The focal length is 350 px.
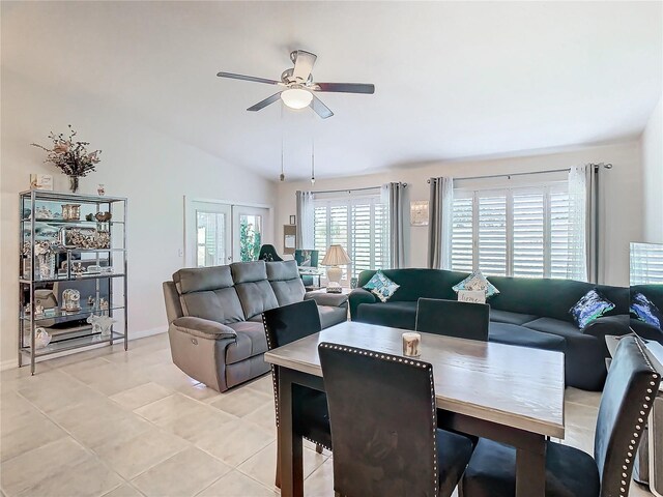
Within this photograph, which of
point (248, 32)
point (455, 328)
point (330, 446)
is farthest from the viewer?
point (248, 32)

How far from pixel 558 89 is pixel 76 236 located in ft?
17.4

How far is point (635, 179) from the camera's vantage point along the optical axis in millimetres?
4043

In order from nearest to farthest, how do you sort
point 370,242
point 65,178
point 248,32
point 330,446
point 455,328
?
1. point 330,446
2. point 455,328
3. point 248,32
4. point 65,178
5. point 370,242

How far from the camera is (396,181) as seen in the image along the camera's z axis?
5.71m

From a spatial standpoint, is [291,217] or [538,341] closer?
[538,341]

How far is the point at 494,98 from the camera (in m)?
3.42

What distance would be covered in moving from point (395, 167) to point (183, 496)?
491cm

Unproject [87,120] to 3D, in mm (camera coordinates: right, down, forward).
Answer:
(-3007, -1577, 4328)

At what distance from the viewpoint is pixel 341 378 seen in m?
1.36

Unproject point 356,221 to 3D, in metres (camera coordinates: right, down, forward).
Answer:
(0.45, -0.49, 6.25)

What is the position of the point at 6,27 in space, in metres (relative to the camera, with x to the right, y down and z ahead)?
(-2.80, -1.91, 3.03)

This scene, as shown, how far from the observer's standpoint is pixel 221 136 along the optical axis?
5.03 meters

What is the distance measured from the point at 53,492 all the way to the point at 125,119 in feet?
14.0

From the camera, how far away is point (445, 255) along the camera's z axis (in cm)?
517

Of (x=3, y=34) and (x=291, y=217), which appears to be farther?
(x=291, y=217)

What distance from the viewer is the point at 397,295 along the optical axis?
493 cm

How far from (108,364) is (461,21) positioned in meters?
4.65

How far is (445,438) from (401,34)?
2.68 metres

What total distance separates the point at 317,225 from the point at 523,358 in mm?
5204

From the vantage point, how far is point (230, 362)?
316 cm

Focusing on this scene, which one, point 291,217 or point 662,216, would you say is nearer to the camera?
point 662,216

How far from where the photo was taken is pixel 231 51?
307cm
